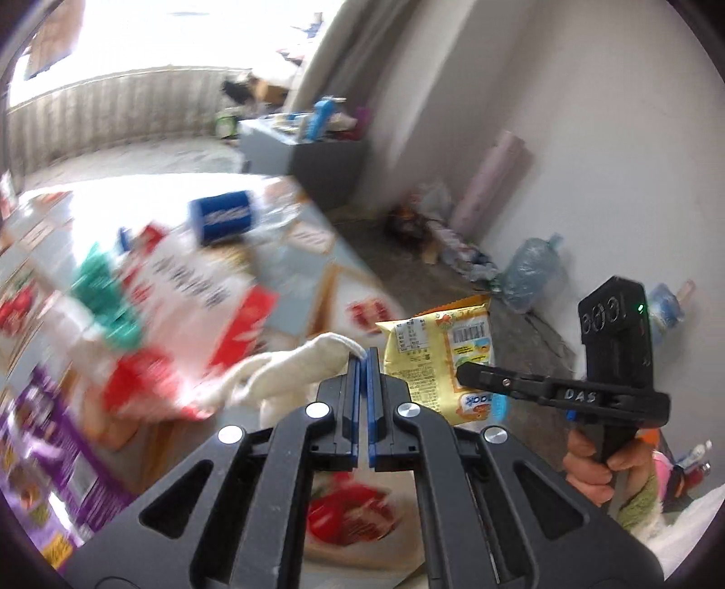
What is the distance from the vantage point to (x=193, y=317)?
8.07 inches

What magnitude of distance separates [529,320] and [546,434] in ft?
2.368

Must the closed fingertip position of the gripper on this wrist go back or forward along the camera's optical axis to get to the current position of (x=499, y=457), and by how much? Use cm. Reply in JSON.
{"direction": "back", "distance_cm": 7.5}

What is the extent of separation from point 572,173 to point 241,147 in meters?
1.727

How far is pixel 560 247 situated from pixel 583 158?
1.847 ft

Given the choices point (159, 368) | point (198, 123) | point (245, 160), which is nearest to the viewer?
point (159, 368)

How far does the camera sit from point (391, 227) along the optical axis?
4.653 ft

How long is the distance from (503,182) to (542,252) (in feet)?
1.724

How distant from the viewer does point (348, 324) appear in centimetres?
29.6

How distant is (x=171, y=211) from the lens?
31.4 centimetres

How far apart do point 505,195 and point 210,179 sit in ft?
5.316

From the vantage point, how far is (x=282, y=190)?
0.383 meters

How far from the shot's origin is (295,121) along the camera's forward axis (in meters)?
0.964

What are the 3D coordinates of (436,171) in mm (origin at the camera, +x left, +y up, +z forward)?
(-448, 720, 1576)

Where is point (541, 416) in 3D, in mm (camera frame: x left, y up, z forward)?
(-754, -541, 910)

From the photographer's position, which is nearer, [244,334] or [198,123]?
[244,334]

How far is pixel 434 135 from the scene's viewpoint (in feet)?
4.348

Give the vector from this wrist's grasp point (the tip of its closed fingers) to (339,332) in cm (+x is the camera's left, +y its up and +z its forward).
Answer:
(2.5, -1.0, 15.3)

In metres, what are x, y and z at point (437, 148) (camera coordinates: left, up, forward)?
(-0.428, 0.808, 1.423)

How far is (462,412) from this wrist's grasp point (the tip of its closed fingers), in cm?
10.8

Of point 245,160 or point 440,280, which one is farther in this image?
point 440,280

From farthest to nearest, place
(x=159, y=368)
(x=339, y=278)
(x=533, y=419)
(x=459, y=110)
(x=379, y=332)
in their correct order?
(x=459, y=110)
(x=533, y=419)
(x=339, y=278)
(x=379, y=332)
(x=159, y=368)

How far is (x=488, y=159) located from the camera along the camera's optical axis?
4.370 feet

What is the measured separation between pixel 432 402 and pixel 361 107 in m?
1.327

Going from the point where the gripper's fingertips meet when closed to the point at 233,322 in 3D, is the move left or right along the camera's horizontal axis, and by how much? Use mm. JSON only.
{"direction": "left", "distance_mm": 110}

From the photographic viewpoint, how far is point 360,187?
152.8 cm

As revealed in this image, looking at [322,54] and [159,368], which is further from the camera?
[322,54]
